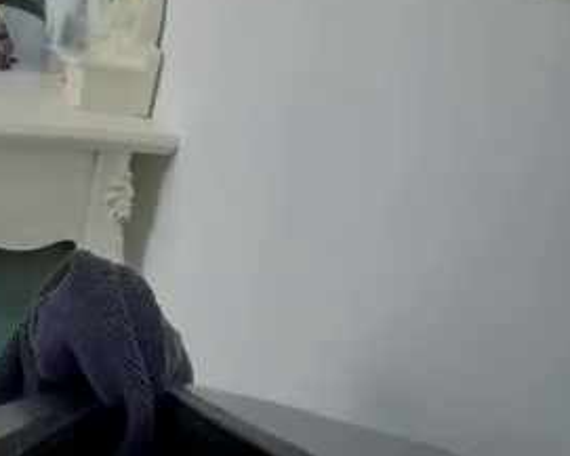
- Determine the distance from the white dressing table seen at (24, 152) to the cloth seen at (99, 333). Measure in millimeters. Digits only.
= 441
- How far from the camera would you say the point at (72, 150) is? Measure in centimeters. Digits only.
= 40.8
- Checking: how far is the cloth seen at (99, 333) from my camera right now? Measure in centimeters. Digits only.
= 8.2
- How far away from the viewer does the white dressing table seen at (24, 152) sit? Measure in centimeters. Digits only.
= 35.0
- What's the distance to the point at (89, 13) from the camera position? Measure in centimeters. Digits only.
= 74.3
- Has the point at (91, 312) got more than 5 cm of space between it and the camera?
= Yes.
